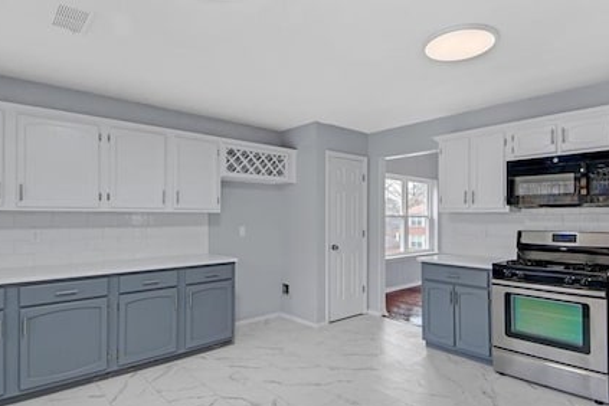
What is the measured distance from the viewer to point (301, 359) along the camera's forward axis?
355 cm

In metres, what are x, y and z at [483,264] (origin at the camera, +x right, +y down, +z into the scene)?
(1.59, 0.55, 3.48)

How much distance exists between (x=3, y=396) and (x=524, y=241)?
4.21 meters

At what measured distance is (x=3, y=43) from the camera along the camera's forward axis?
2.73m

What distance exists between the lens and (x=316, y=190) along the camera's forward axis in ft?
15.1

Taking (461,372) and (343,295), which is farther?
(343,295)

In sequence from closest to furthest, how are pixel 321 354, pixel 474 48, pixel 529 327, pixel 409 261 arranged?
1. pixel 474 48
2. pixel 529 327
3. pixel 321 354
4. pixel 409 261

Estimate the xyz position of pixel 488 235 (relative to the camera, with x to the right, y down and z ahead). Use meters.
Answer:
(1.86, 0.33, 3.95)

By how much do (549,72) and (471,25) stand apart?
1175 millimetres

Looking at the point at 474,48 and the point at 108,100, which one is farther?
the point at 108,100

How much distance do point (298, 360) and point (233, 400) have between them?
0.85m

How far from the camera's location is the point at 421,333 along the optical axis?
4259mm

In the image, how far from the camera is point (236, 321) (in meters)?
4.66

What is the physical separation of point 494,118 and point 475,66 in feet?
3.76

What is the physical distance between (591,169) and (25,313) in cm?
427

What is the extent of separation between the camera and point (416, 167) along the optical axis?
6837mm

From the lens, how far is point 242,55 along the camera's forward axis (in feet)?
9.29

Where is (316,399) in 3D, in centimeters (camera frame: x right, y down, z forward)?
(9, 139, 279)

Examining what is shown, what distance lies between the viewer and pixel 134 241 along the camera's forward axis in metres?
3.97

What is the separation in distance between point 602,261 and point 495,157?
3.95ft

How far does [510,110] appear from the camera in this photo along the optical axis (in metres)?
3.83

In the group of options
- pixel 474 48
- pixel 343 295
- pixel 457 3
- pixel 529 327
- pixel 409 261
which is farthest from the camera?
pixel 409 261

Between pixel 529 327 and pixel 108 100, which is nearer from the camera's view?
pixel 529 327
